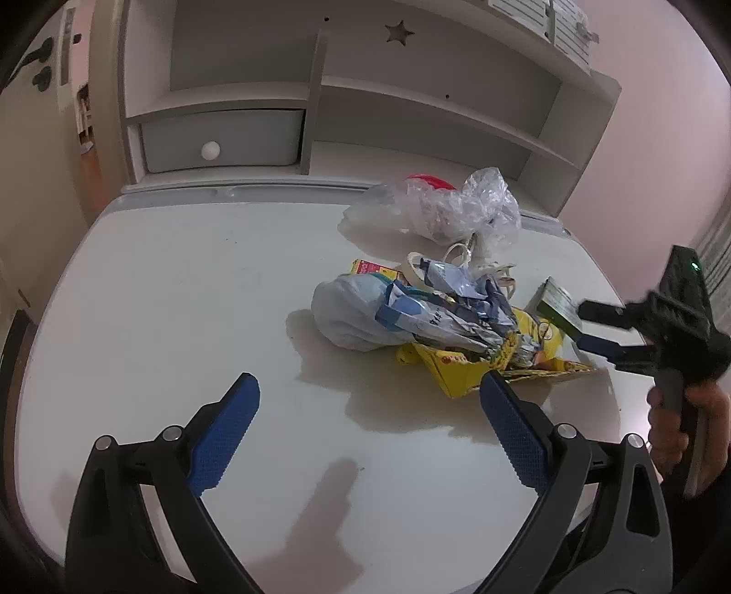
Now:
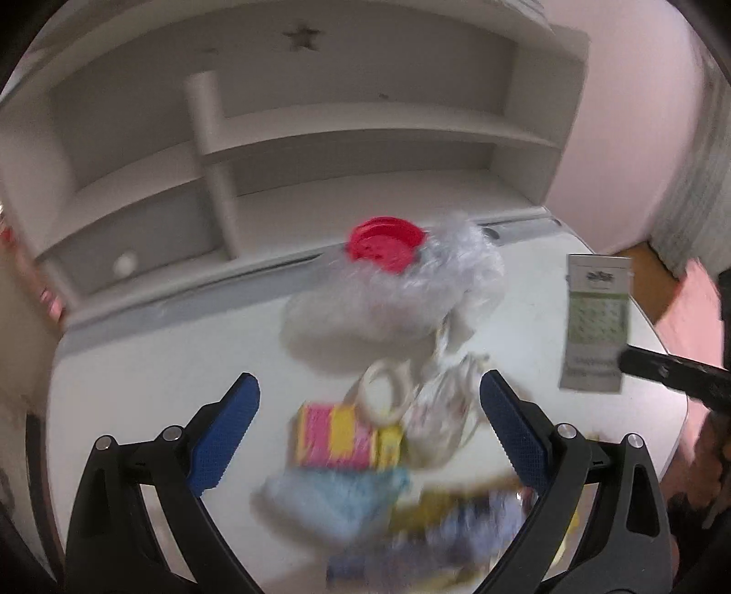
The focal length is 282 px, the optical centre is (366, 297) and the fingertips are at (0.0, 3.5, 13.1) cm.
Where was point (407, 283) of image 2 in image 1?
[451, 197]
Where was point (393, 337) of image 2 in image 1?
[433, 236]
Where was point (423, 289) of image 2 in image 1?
[462, 202]
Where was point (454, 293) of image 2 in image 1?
[483, 215]
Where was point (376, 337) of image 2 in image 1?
[419, 232]
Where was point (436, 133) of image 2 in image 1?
[485, 127]
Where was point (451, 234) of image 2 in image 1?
[486, 181]
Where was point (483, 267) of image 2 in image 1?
[505, 208]
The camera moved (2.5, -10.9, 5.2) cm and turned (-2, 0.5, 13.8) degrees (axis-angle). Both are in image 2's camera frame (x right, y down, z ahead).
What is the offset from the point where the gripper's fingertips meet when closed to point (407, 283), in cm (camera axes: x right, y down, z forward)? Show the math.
Match in image 1: (451, 197)
Lens distortion: too large to triangulate
Depth by eye: about 19.0 cm
Right of the camera = (x - centre x) * depth / focal length = (407 - 366) * 19.0 / 282 = 2.8 cm
Down from the camera = (y - centre y) * depth / focal length = (283 - 297) * 19.0 / 282 = -0.9 cm
Offset = (right, down, depth) - fingertips = (2.8, -0.9, 19.0) - (0.0, 3.5, 13.1) = (2.8, -4.4, 5.9) cm
Between the fingers? no
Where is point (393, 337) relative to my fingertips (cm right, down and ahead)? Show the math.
Match in image 1: (433, 236)
Lens distortion: small
Corrected for the turn = (433, 236) rotated by (2, -0.5, -13.8) degrees = (413, 212)
Shift in y = 212 - 337 = -125 px
Pixels from centre = 212 - 297 = -85 px
Depth = (focal length * move down - pixels from centre * move ahead) / shift = (282 * (-10.9) - (-85) * 5.2) / (-125) = (-3073.8 - (-442)) / (-125) = -2631.8 / (-125) = 21.1 cm
Right of the camera = (x - centre x) * depth / focal length = (393 - 366) * 21.1 / 282 = 2.0 cm
Down from the camera = (y - centre y) * depth / focal length = (337 - 297) * 21.1 / 282 = 3.0 cm
Offset = (right, down, depth) - fingertips = (2.0, 3.0, 21.1) - (0.0, 3.5, 13.1) = (2.0, -0.5, 8.0) cm
Between the fingers? no
